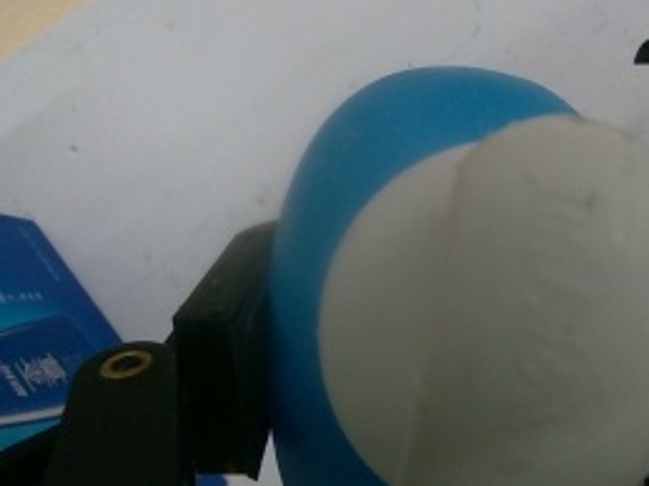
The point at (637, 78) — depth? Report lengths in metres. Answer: It's 0.395 metres away.
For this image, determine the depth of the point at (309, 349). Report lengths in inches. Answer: That's 2.9 inches.
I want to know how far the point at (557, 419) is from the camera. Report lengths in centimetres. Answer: That's 5.3 centimetres.
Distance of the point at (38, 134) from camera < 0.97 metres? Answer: yes
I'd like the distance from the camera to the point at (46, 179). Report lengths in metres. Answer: Close to 0.432 metres.
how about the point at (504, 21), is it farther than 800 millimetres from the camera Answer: no
